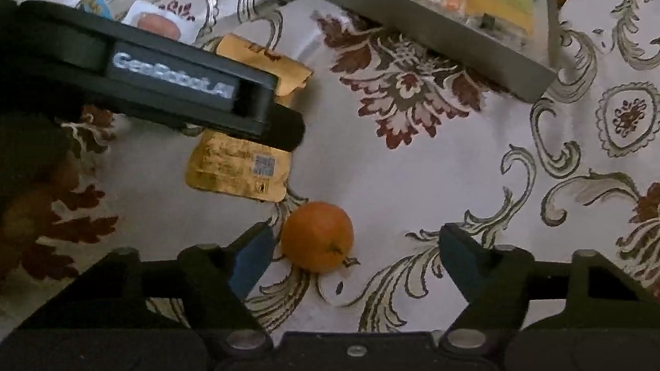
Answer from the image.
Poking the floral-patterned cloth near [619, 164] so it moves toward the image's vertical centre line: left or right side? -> Right.
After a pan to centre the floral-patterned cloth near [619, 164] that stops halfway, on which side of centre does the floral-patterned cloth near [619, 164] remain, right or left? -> Right.
